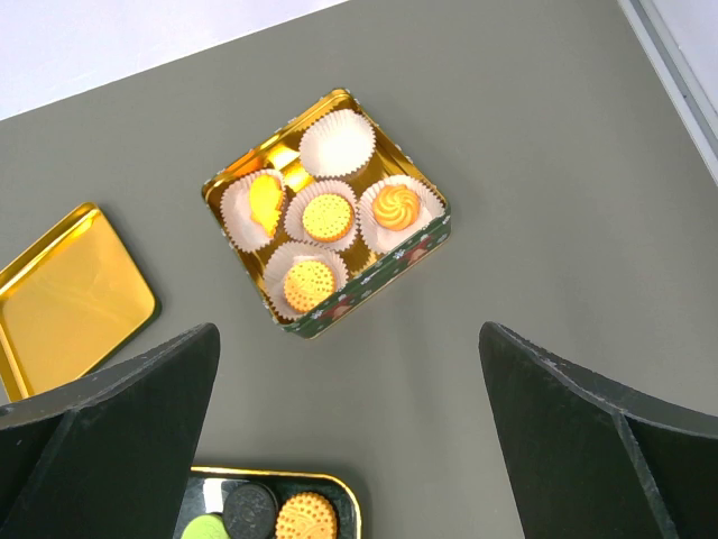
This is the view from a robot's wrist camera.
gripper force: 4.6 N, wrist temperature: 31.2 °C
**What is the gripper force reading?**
The gripper force reads 4.6 N.

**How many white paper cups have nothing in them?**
Just one.

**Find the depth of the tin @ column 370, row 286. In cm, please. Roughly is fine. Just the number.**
38

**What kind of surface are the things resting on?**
They are resting on a plain, smooth grey surface.

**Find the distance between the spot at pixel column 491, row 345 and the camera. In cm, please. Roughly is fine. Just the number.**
14

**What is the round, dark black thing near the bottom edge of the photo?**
It looks like a dark round cookie sitting in a tin.

